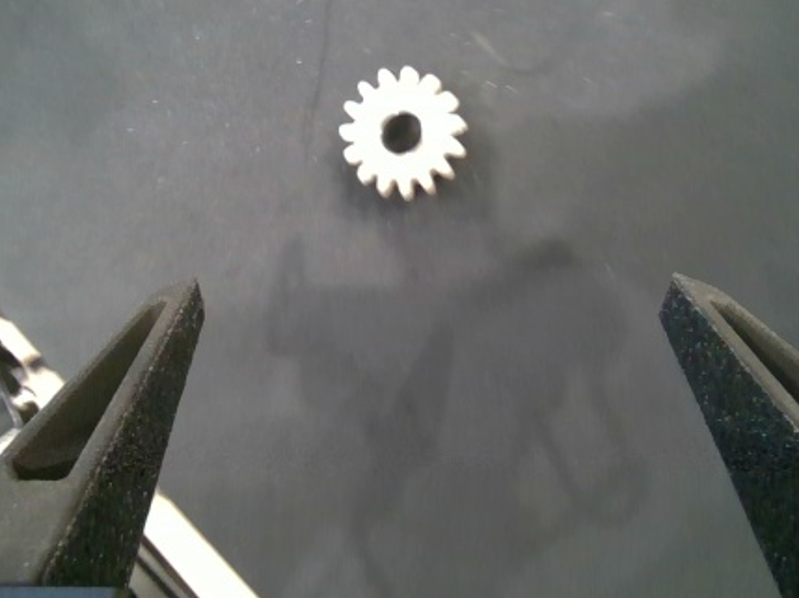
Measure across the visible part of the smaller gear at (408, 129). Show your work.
Real size ≈ 3.9 cm
Endpoints: (358, 165), (454, 97)
Apparent size = sqrt((454 - 358)^2 + (165 - 97)^2) = 118 px
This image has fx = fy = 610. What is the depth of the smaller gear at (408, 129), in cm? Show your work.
Depth = focal length * real size / apparent size = 610 * 3.9 / 118 = 20.2 cm
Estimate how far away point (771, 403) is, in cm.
8.8
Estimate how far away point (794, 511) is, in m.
0.084
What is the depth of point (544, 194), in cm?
23.1
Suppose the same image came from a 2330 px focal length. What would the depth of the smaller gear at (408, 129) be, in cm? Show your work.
Depth = focal length * real size / apparent size = 2330 * 3.9 / 118 = 77.0 cm
